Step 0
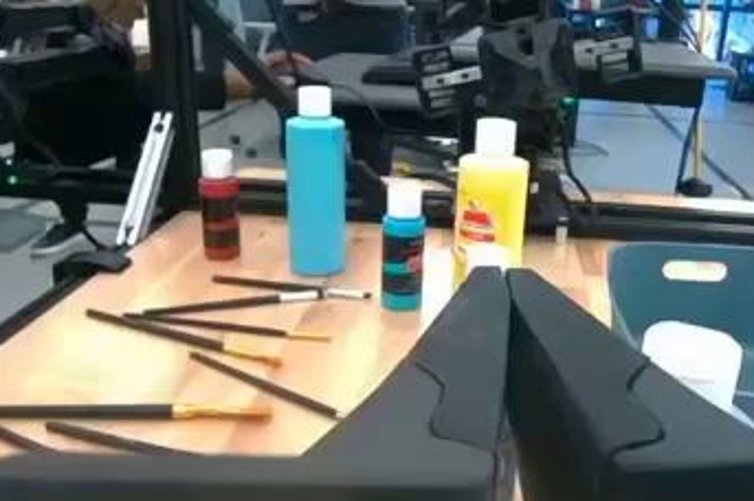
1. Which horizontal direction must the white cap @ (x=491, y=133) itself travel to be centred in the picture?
Left.
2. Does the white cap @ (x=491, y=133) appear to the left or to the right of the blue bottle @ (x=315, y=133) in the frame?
Right.
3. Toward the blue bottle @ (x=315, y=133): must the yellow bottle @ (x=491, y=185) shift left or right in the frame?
Left.
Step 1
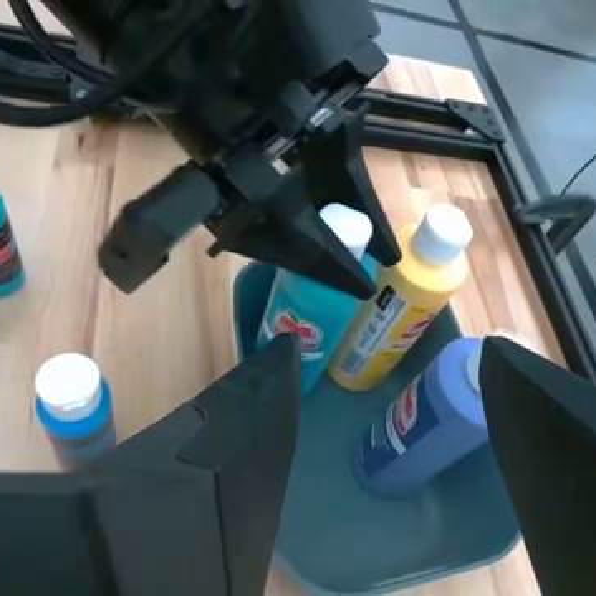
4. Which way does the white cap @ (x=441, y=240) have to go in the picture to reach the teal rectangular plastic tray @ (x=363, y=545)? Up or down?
Down.
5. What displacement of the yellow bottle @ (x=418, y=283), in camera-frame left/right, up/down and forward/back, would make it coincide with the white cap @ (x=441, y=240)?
1.1 centimeters right; 2.2 centimeters up; 1.2 centimeters back.
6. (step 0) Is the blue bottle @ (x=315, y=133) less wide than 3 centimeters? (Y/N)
N.
